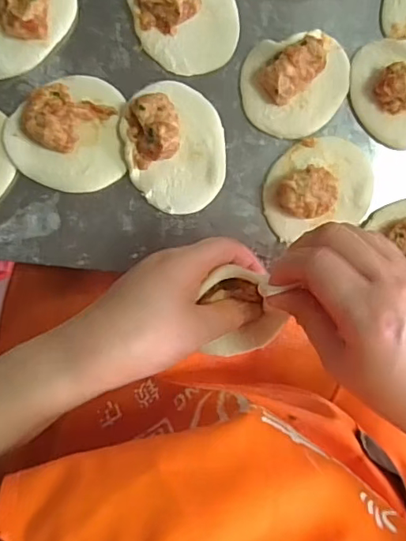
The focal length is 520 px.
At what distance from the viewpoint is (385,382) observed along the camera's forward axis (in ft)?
0.909

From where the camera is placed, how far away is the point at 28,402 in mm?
280

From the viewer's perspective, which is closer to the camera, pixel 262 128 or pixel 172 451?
pixel 172 451

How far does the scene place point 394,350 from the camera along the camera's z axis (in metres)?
0.270

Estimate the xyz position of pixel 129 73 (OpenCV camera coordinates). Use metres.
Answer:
(-0.058, -0.158, 0.407)

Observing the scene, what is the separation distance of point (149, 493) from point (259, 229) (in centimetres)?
23.4

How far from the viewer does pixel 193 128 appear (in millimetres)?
403

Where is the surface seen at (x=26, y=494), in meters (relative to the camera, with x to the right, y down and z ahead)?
(-0.079, 0.100, 0.246)

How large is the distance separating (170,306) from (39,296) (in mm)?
189

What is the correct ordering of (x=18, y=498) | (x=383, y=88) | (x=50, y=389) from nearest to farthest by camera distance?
(x=18, y=498), (x=50, y=389), (x=383, y=88)

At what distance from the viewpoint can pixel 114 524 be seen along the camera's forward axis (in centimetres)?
23.2

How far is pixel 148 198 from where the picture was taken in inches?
16.10

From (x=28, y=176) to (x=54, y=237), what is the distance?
0.166 ft

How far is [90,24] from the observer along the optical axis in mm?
401

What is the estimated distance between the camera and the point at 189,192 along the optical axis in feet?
1.343

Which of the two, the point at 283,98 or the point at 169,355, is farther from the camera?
the point at 283,98

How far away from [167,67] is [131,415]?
26.5 centimetres

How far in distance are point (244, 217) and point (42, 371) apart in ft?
0.677

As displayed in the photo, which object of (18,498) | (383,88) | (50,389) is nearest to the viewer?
(18,498)

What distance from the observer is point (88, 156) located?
0.400 meters

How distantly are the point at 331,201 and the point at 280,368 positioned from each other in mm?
169

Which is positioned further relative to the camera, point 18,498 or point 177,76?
point 177,76

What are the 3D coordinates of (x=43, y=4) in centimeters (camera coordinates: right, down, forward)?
(-11.6, -19.5, 37.5)
